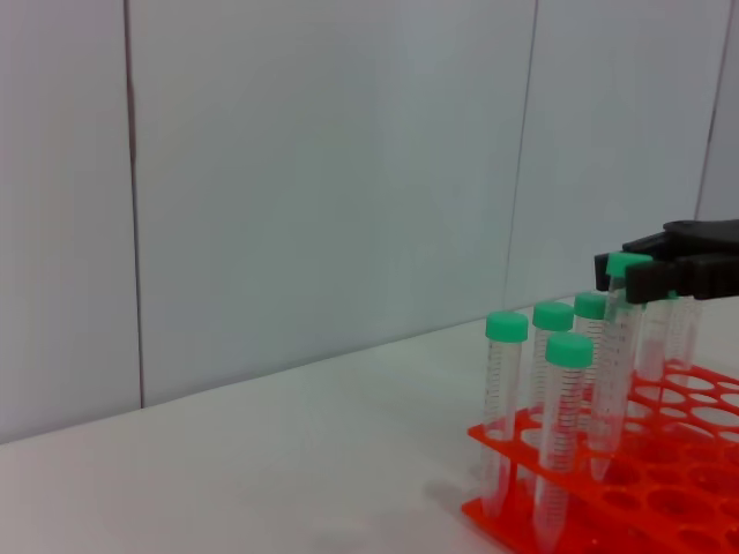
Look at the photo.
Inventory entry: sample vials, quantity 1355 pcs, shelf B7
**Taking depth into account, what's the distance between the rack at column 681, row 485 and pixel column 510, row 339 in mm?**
104 mm.

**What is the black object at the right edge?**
It is a black gripper holding a capped tube.

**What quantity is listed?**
1355 pcs

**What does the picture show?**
A black gripper holds a clear, green-capped tube over a red rack with other capped tubes, on a white surface in front of pale panels.

